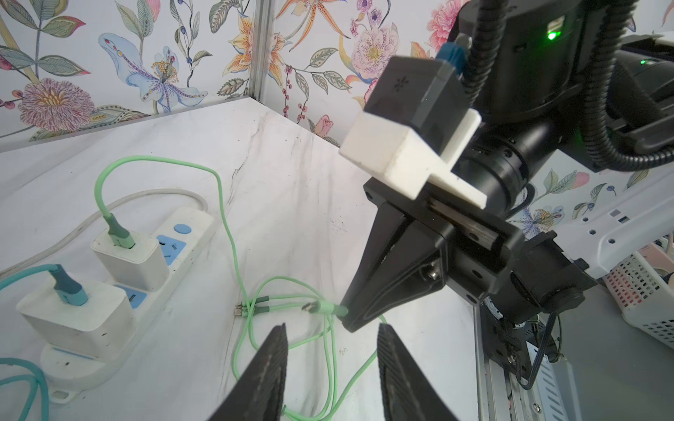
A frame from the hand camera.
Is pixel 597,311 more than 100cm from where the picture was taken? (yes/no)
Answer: No.
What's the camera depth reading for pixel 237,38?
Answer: 63.8cm.
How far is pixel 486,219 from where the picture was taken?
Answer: 12.7cm.
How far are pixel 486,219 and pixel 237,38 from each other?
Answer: 74.9cm.
